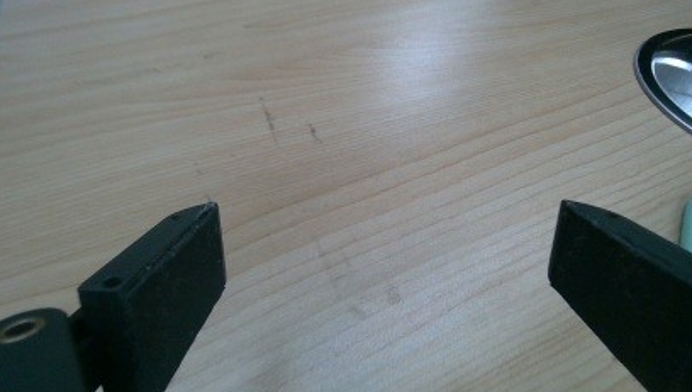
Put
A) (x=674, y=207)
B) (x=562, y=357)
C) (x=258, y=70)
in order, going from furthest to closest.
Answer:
1. (x=258, y=70)
2. (x=674, y=207)
3. (x=562, y=357)

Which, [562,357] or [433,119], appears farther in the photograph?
[433,119]

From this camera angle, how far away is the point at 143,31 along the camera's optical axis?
0.26 metres

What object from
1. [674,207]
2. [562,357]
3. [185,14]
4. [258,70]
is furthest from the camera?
[185,14]

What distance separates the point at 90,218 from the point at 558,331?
0.21 meters

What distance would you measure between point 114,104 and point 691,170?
0.32 meters

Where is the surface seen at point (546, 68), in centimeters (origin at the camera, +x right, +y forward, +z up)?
(13.1, 23.9, 8.3)

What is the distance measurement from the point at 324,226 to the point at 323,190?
0.067ft

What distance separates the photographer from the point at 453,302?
0.499 ft

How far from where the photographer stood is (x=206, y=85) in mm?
230

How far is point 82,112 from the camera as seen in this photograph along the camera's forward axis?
0.21m

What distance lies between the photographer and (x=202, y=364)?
136 mm

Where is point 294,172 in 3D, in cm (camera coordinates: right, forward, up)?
(-2.7, 19.1, 1.2)

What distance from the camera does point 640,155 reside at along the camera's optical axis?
7.70 inches

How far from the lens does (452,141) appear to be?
20.4cm

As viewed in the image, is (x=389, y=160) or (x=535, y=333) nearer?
(x=535, y=333)

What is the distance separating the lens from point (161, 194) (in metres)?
0.18

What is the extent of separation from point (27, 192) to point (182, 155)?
0.244ft

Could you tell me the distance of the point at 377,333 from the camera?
14.4cm

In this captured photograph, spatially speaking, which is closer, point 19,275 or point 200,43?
point 19,275

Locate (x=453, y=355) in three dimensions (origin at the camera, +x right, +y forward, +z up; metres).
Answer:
(0.041, 0.140, -0.061)

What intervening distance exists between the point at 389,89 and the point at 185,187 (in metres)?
0.13

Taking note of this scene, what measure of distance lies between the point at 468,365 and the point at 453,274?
3.7cm
